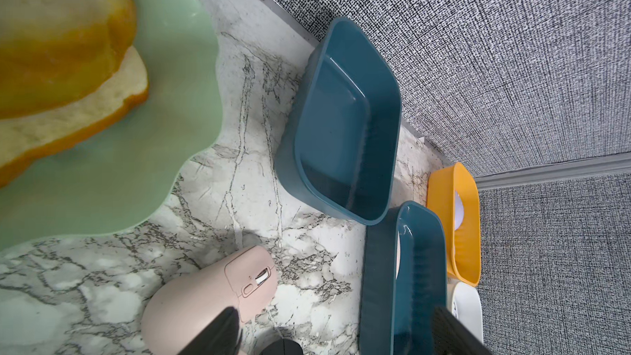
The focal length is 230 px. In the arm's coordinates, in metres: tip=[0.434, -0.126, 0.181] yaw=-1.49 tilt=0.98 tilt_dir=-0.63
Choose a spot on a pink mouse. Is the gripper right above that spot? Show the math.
Pink mouse: pixel (239, 282)
Spot straight below the gripper: (215, 279)
Offset right in the image: about 0.020 m
Offset up in the image: about -0.004 m
Image right, in the arm's axes = (cos(yaw), sin(yaw)) = (cos(-1.49), sin(-1.49)) = (0.081, -0.997)
Image up, in the arm's axes = (-sin(yaw), cos(yaw)) = (0.997, 0.081)
Move = offset right * image right + offset up * image up = 0.020 * (0.081, -0.997) + (-0.004) * (0.997, 0.081) = (-0.002, -0.020) m
Goal = tip + move = (0.434, -0.126) + (-0.002, -0.020) = (0.432, -0.146) m
Length of the move = sqrt((-0.002)^2 + (-0.020)^2) = 0.02010 m
Lined up (within 0.02 m)? 0.02010 >= 0.02, so no
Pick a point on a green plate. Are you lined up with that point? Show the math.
Green plate: pixel (93, 189)
Spot straight below the gripper: (215, 279)
Offset right in the image: about -0.079 m
Offset up in the image: about 0.061 m
Image right, in the arm's axes = (cos(yaw), sin(yaw)) = (cos(-1.49), sin(-1.49)) = (0.081, -0.997)
Image up, in the arm's axes = (-sin(yaw), cos(yaw)) = (0.997, 0.081)
Move = offset right * image right + offset up * image up = -0.079 * (0.081, -0.997) + 0.061 * (0.997, 0.081) = (0.054, 0.084) m
Goal = tip + move = (0.434, -0.126) + (0.054, 0.084) = (0.488, -0.042) m
Length of the move = sqrt(0.054^2 + 0.084^2) = 0.100 m
Lined up (within 0.02 m)? 0.100 >= 0.02, so no
